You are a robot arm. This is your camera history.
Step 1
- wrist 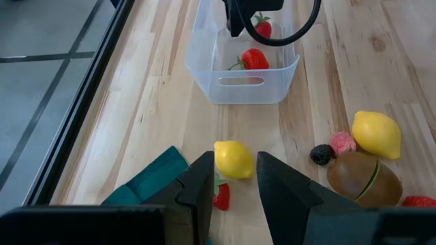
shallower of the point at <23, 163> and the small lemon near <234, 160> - The small lemon near <234, 160>
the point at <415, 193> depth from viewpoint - 24 cm
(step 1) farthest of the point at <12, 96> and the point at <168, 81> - The point at <12, 96>
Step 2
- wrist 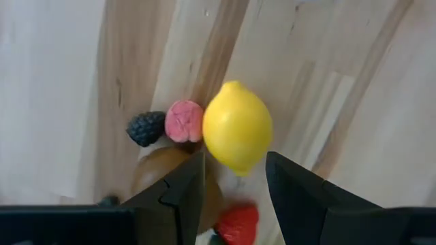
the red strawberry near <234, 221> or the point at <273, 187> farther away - The red strawberry near <234, 221>
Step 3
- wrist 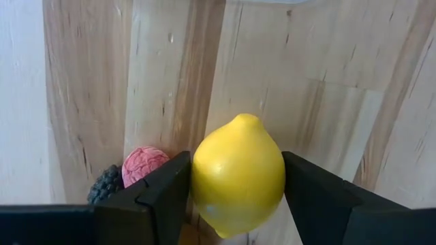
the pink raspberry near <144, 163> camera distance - 11 cm
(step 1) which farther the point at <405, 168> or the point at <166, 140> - The point at <166, 140>
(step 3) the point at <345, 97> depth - 11 cm
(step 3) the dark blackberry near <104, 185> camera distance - 12 cm
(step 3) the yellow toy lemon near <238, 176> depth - 9 cm
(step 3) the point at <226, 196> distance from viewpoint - 9 cm
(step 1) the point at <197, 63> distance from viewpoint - 31 cm
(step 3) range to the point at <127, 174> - 11 cm
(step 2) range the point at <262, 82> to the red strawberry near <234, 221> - 11 cm
